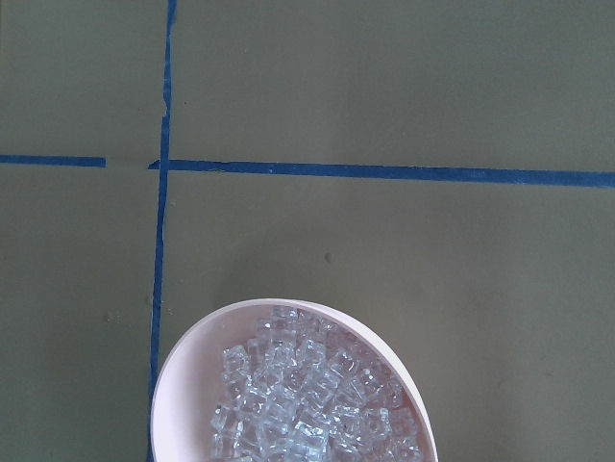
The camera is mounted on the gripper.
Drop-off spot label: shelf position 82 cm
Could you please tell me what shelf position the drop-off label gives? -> 82 cm
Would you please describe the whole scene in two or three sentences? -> The view looks down on a plain grey-brown surface crossed by blue lines, one running up and down and another running from side to side with a gap in it. At the bottom, partly cut off by the edge of the photo, is a pale pink rounded container holding many clear cubes.
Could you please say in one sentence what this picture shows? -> A pale pink container filled with clear, ice-like cubes sits on a grey-brown surface marked with blue lines.
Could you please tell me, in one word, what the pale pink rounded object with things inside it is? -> Bowl
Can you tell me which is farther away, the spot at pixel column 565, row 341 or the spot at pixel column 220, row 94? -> The spot at pixel column 220, row 94
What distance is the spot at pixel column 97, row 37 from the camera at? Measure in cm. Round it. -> 45 centimetres
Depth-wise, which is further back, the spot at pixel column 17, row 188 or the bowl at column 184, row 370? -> The spot at pixel column 17, row 188
